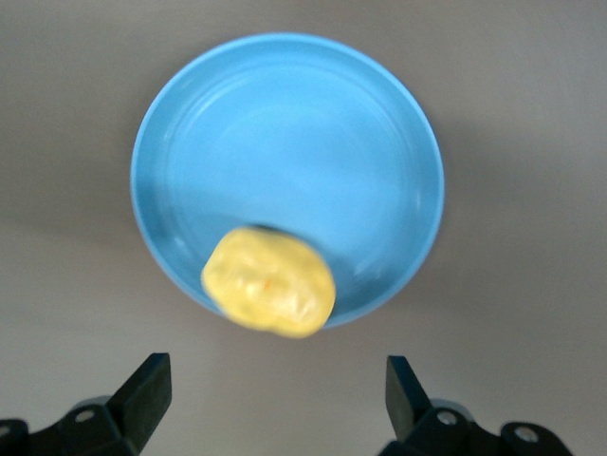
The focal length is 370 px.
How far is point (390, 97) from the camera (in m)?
0.22
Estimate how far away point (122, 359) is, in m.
0.32
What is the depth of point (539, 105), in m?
0.23
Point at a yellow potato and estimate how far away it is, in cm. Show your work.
Position in the image: (268, 280)
Opposite edges: (212, 253), (330, 312)
Span in pixels = sqrt((330 - 212)^2 + (312 - 253)^2) = 132 px
True span ≈ 8.8 cm
Depth = focal length * true span / span in pixels = 370 * 8.8 / 132 = 24.7 cm
